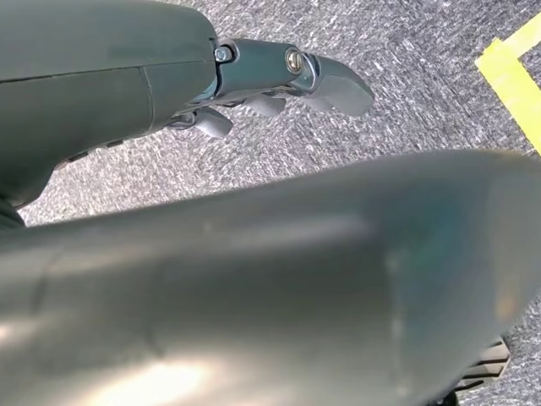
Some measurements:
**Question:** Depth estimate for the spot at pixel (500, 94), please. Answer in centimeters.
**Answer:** 56.2

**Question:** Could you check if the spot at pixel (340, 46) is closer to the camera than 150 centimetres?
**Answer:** Yes.

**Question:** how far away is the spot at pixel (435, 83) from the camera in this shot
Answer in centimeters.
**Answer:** 60.4

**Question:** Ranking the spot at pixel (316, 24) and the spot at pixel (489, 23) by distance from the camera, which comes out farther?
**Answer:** spot at pixel (316, 24)

